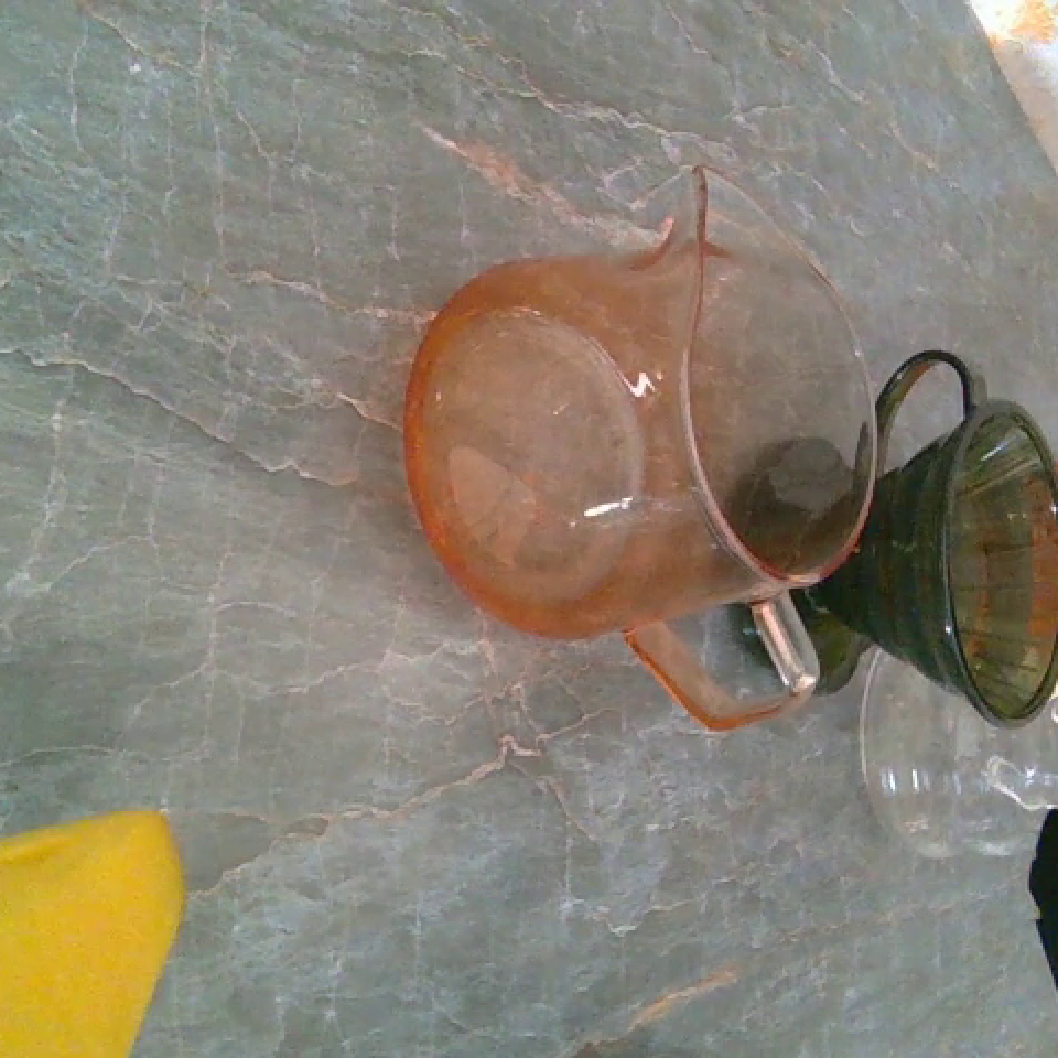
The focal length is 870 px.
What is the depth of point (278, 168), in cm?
20.2
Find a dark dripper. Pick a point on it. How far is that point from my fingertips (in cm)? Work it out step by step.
Where the fingertips would meet: pixel (602, 852), depth ≈ 9.4 cm
Dark dripper: pixel (988, 563), depth ≈ 31.9 cm
Ahead = object depth - fingertip depth = 31.9 - 9.4 = 22.5 cm
Right of the fingertips ≈ 14.6 cm
Down from the fingertips ≈ -2.3 cm
Distance = √(ahead² + right² + down²) = √(22.5² + 14.6² + (-2.3)²) = 26.9 cm
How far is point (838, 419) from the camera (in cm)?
21.6
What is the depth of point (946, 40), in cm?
46.1
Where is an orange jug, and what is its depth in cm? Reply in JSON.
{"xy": [602, 463], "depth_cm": 22.5}
